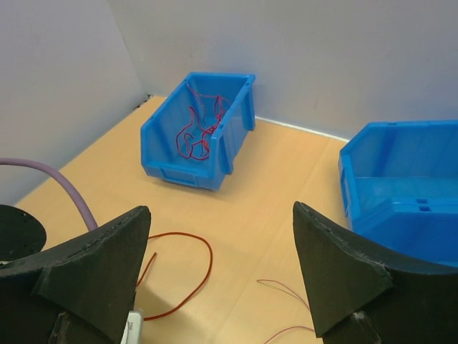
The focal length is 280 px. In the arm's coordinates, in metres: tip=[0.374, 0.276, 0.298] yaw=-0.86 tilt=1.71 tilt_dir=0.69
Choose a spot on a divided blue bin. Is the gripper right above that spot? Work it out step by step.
Divided blue bin: pixel (398, 166)
Spot straight below the gripper: below the image
Offset right in the image ≈ 0.247 m
Offset up in the image ≈ 0.247 m
Image right, in the arm's axes = (cos(yaw), sin(yaw)) = (cos(-0.86), sin(-0.86)) = (0.652, -0.758)
Image up, in the arm's axes = (-sin(yaw), cos(yaw)) = (0.758, 0.652)
Move = offset right · image right + offset up · image up = 0.247 · (0.652, -0.758) + 0.247 · (0.758, 0.652) = (0.348, -0.026) m
New position = tip + move = (0.374, 0.276) + (0.348, -0.026) = (0.722, 0.250) m
Length of the move = √(0.348² + (-0.026)²) = 0.349 m
Lined up (within 0.02 m)? 0.349 ≥ 0.02, so no
